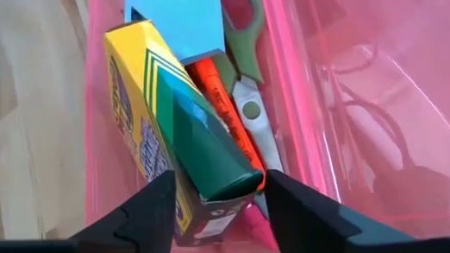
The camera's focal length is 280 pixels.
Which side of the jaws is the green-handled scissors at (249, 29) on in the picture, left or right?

right

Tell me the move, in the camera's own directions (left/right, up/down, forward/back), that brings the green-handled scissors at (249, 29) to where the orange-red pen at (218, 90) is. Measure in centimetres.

left by 2.3, then down by 4.4, then back by 1.9

